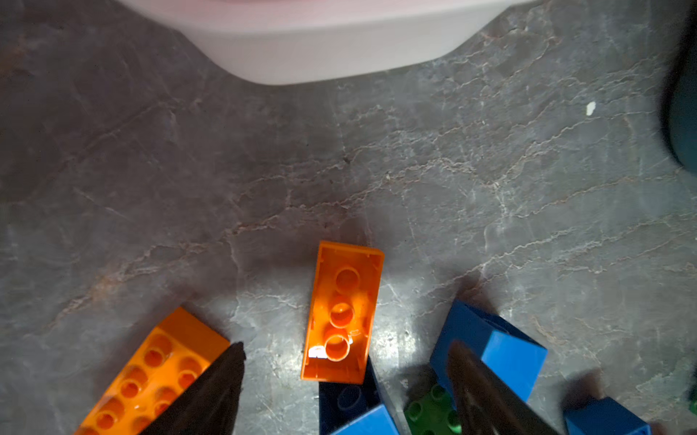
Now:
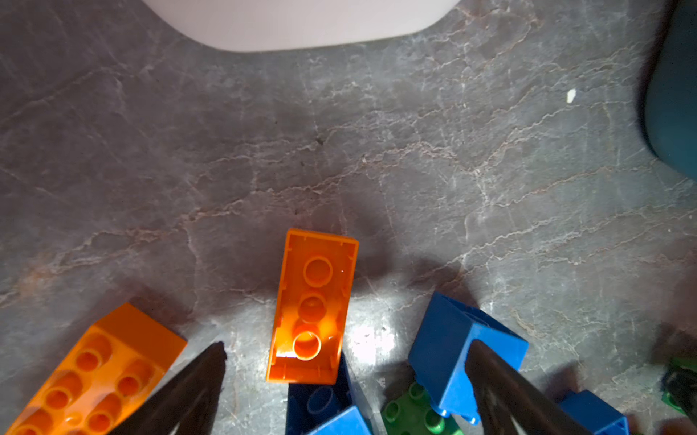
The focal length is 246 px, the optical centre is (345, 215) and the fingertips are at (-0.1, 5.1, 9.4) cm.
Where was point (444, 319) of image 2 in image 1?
[463, 325]
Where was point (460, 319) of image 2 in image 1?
[479, 326]
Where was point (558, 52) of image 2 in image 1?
[577, 67]
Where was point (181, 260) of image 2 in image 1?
[225, 270]
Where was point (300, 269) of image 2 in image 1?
[331, 278]
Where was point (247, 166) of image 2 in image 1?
[282, 185]
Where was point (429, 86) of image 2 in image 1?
[449, 105]
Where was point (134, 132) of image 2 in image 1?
[186, 157]
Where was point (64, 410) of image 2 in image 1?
[133, 399]
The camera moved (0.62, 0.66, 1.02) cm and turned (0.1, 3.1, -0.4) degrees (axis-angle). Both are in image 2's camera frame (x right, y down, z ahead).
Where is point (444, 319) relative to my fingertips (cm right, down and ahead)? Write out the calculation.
Same point in image 1: (463, 325)
Lens distortion: small
With the camera's turn undone = (463, 325) rotated by (-0.1, -3.1, 0.4) degrees = (446, 324)
Shift in y = 324 − 319 = 5 px, too small to triangulate
Depth by eye ≈ 12.0 cm
Right of the camera ≈ 4.8 cm
Down from the camera ≈ 4.7 cm
From the fingertips = (right, down, depth) − fingertips = (4.8, 4.7, 12.0) − (-0.1, 5.1, 9.4) = (4.9, -0.4, 2.6) cm
If I closed now, would that point be between the fingertips? no
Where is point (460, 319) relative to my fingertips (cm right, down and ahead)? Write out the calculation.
Same point in image 1: (479, 326)
Lens distortion: small
With the camera's turn undone = (479, 326) rotated by (-0.1, -3.1, 0.4) degrees = (462, 324)
Shift in y = 324 − 319 = 5 px, too small to triangulate
Depth by eye ≈ 11.2 cm
Right of the camera ≈ 5.2 cm
Down from the camera ≈ 4.4 cm
From the fingertips = (right, down, depth) − fingertips = (5.2, 4.4, 11.2) − (-0.1, 5.1, 9.4) = (5.3, -0.7, 1.8) cm
If I closed now, would that point be between the fingertips? no
